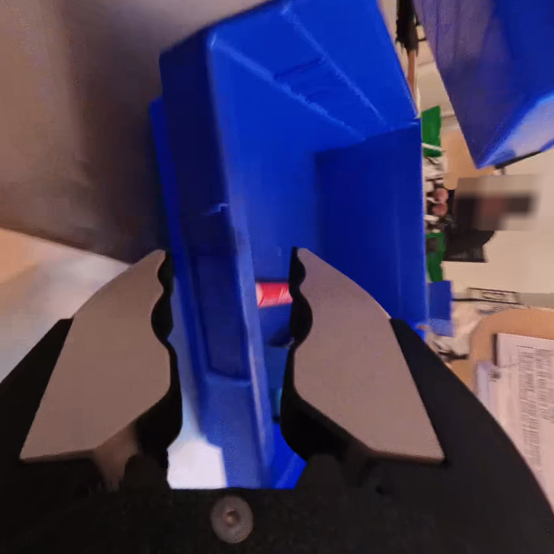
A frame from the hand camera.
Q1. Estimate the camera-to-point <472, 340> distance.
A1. 16.3 inches

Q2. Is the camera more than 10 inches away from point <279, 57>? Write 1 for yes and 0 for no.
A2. 0

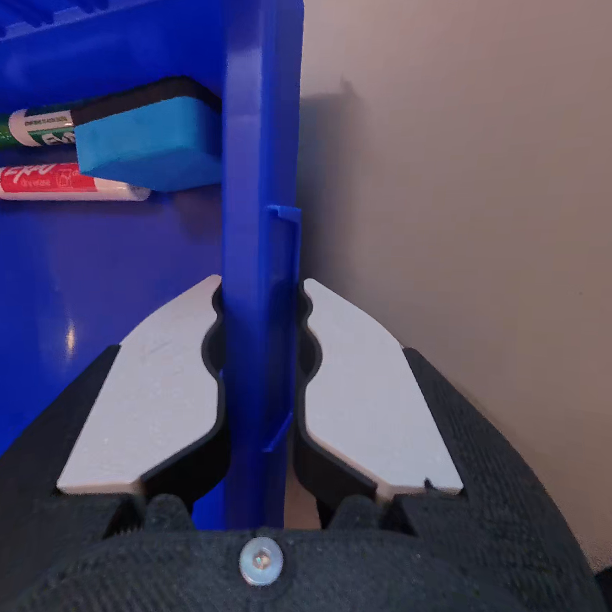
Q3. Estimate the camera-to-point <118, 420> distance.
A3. 2.8 inches

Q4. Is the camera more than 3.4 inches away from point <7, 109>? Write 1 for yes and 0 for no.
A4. 1

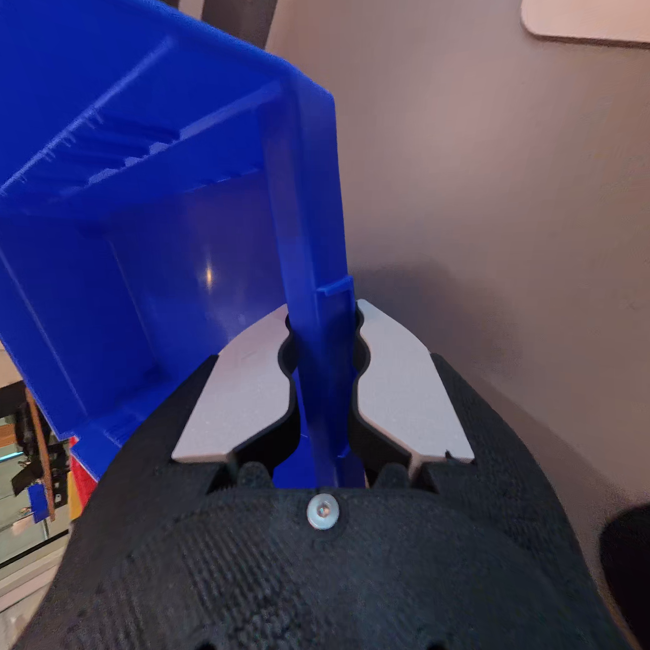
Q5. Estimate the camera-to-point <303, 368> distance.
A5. 4.5 inches

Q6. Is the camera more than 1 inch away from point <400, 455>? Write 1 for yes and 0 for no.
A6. 1

